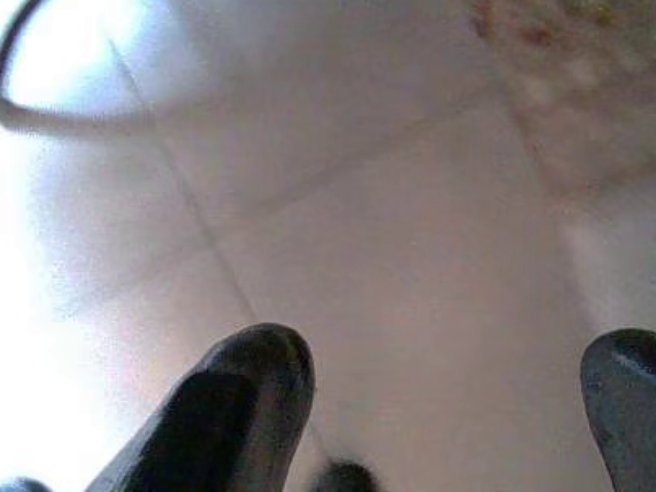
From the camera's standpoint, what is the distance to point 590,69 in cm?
66.2

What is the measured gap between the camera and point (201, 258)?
0.645 meters

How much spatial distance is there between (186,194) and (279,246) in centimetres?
10.3

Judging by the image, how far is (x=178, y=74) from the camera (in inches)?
26.36

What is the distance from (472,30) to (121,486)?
669 millimetres

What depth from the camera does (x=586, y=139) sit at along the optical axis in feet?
2.134

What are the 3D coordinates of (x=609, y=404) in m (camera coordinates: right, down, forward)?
(0.041, 0.023, 0.090)

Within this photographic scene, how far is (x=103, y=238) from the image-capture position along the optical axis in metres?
0.652

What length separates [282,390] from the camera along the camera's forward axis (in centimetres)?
8.9

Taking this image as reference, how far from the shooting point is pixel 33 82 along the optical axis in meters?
0.671

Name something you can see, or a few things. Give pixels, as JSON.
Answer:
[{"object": "tiled floor", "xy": [407, 232]}]

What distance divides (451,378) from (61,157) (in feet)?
1.414

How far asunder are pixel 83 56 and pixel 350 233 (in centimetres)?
31.0

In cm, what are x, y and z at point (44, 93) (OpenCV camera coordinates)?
(-26.9, -14.4, 67.0)

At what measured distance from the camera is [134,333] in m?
0.638
